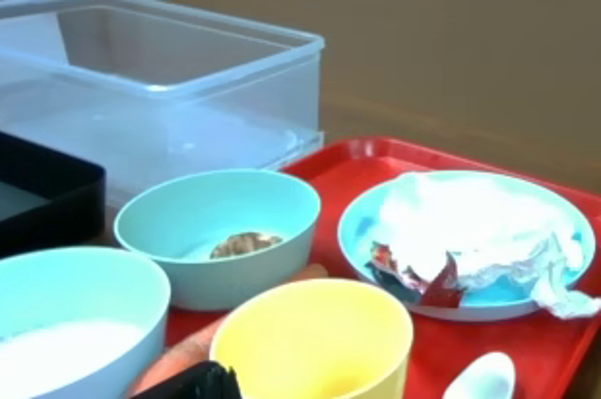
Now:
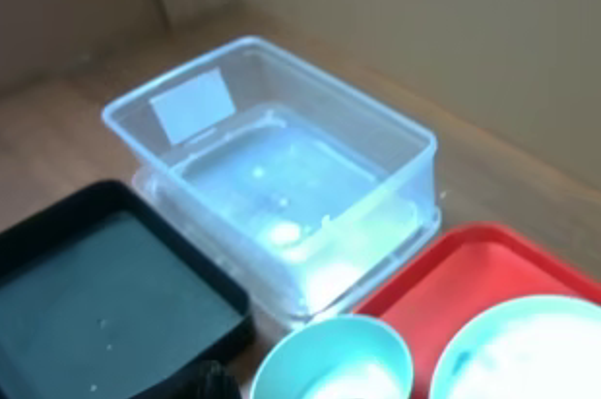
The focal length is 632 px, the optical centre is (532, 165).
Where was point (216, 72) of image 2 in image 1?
[52, 17]
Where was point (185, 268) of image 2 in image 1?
out of view
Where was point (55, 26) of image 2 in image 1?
out of view
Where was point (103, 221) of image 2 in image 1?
out of view
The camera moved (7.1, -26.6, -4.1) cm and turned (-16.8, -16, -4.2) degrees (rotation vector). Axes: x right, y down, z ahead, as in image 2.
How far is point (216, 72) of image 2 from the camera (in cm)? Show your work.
Match in image 1: (52, 17)
Lens distortion: too large to triangulate
Depth by eye ≈ 70.1 cm
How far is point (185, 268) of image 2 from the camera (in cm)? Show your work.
Match in image 1: out of view, so can't triangulate
Depth by eye ≈ 60.4 cm
